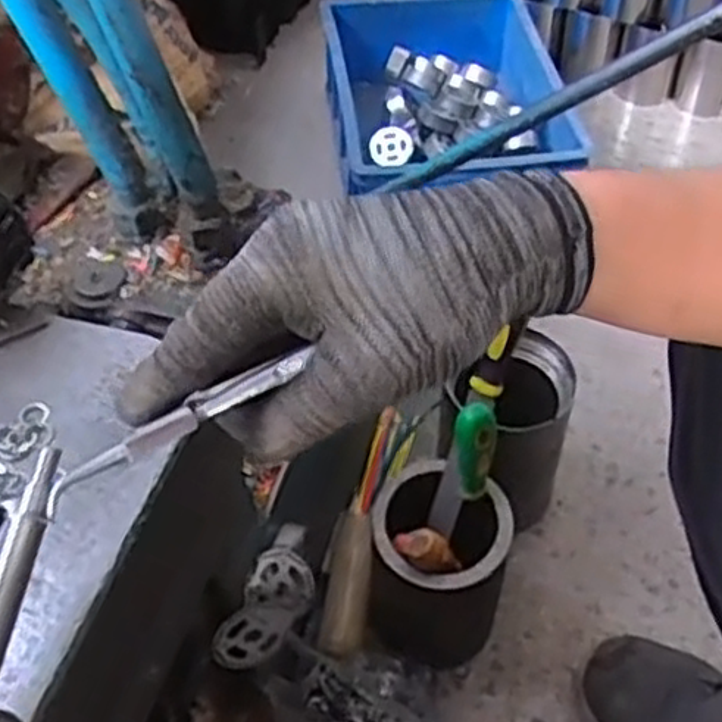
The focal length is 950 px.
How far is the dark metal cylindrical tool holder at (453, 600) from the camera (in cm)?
80.5
